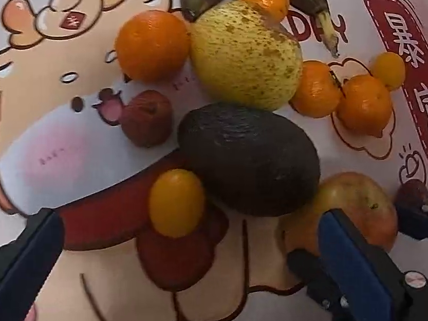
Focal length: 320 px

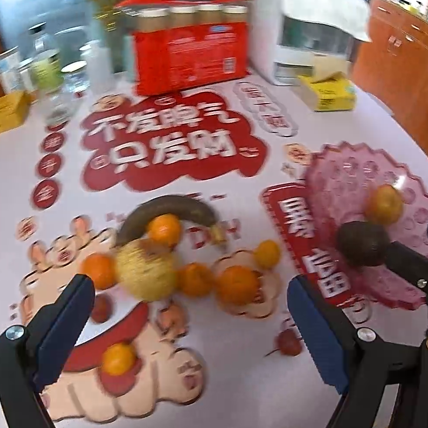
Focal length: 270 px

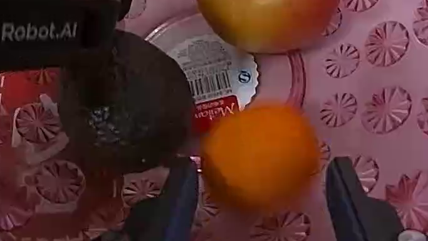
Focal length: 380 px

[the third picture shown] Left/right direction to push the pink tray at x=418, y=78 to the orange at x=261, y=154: left.
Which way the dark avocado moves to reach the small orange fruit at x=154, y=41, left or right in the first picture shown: left.
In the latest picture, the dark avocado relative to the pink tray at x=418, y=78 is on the left.
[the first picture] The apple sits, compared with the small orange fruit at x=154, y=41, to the right in the photo.
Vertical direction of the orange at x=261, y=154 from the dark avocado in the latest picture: down
